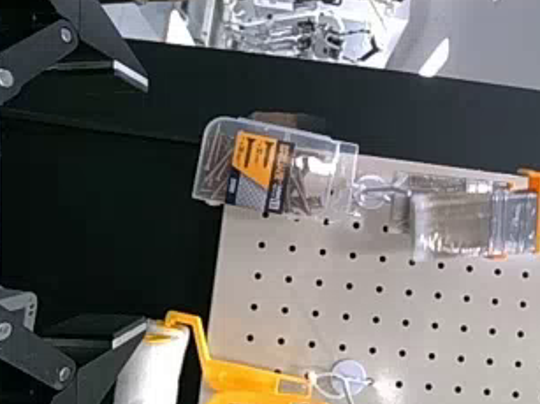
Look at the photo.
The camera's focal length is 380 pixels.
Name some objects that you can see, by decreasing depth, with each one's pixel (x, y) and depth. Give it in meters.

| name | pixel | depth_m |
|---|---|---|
| white suction cup hook | [370, 192] | 0.366 |
| white suction cup hook | [354, 373] | 0.357 |

